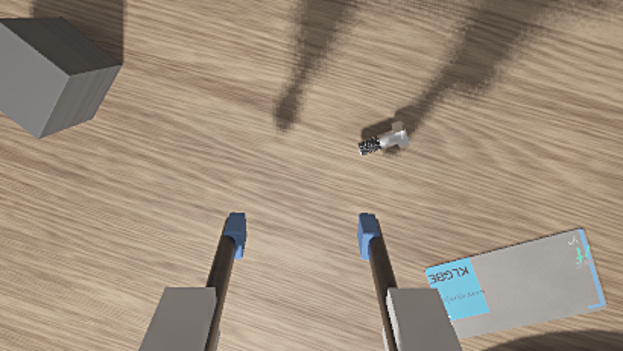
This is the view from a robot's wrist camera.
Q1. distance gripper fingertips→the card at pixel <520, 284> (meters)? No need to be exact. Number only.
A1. 0.13

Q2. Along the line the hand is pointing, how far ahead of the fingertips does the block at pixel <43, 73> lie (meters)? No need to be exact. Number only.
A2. 0.03

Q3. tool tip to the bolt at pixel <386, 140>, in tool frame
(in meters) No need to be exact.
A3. right 0.04, then up 0.03, then forward 0.03

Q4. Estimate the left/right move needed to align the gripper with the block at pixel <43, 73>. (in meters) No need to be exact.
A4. left 0.12

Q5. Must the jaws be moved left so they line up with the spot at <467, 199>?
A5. No.

